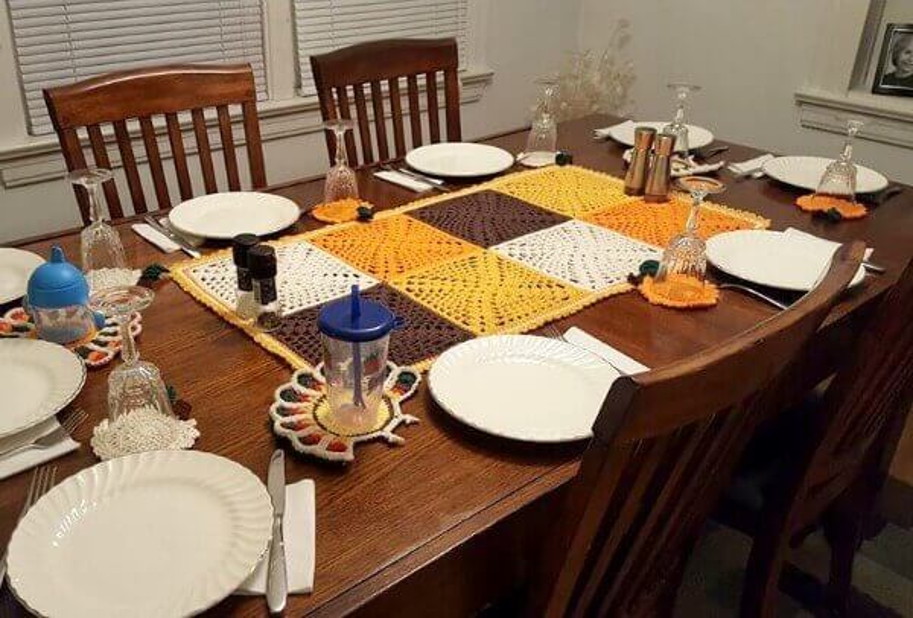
In real life, the crocheted placemat seen at (464,262) is about 0.9 meters long.
The yellow granny square seen at (492,294) sits 1.9 meters from the camera.
